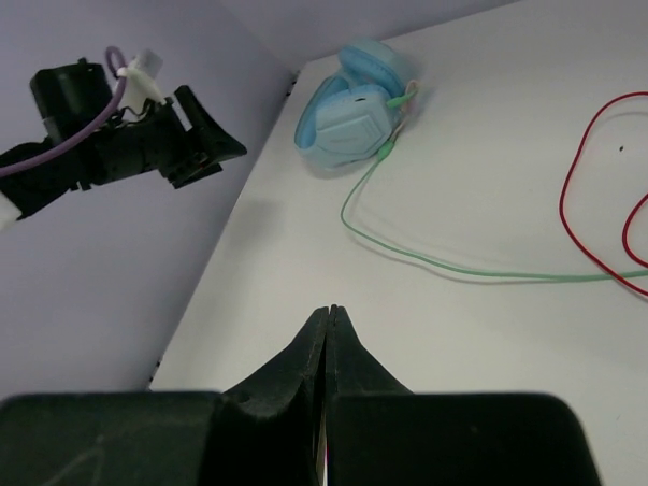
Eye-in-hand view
(1) What's the approach distance from the fingertips to the headphones at column 356, row 108, in cm?
Solution: about 40.7 centimetres
(2) to reach the headphones at column 356, row 108 do the jaws go right?
Solution: yes
